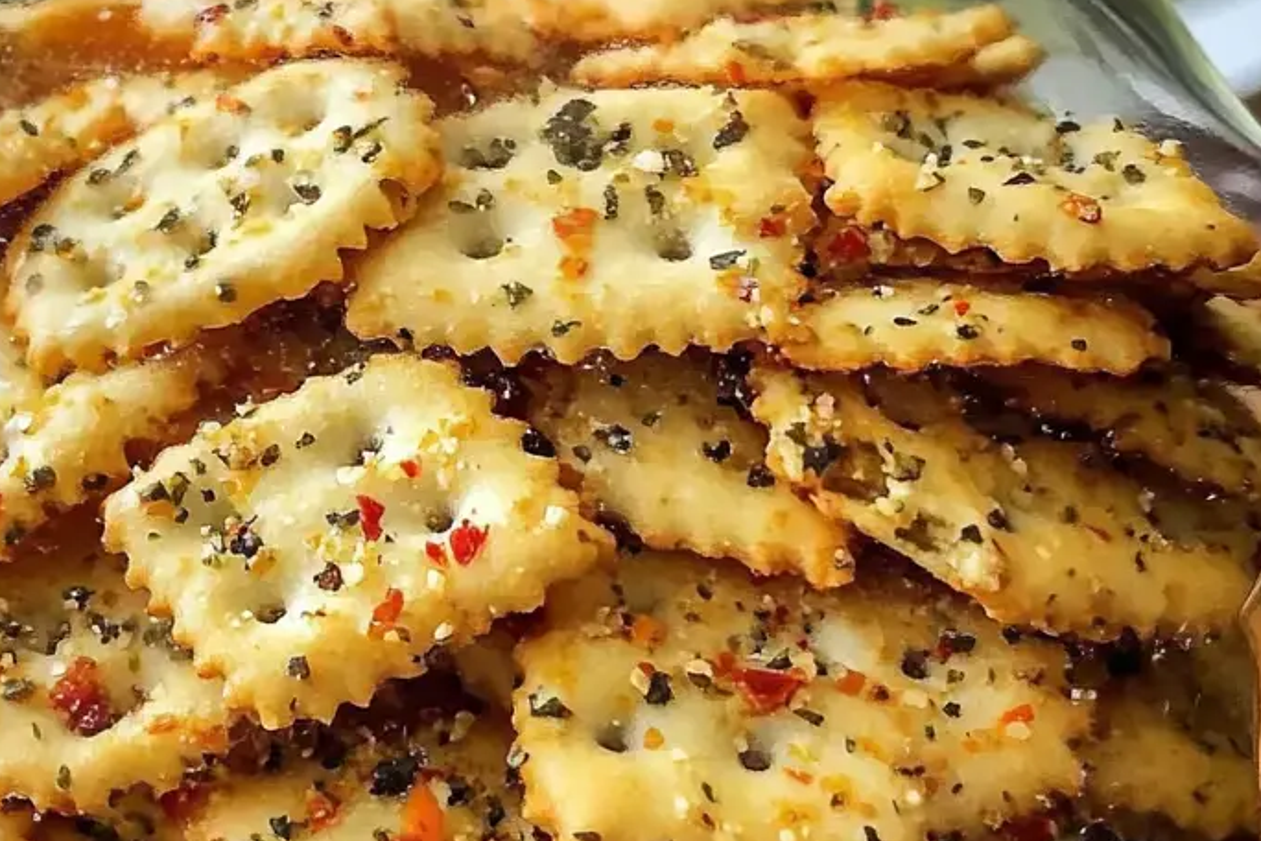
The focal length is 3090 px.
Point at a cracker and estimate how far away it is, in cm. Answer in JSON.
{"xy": [782, 725], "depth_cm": 19.1}
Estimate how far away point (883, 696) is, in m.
0.191
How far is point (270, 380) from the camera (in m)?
0.200
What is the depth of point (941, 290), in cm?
19.2
